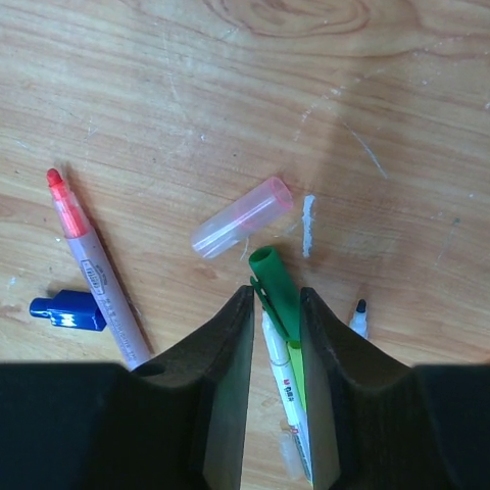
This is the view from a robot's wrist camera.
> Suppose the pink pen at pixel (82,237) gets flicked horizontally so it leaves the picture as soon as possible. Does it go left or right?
left
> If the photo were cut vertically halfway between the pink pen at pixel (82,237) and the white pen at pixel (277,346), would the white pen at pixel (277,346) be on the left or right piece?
right
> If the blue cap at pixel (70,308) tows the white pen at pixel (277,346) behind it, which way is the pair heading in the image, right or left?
left
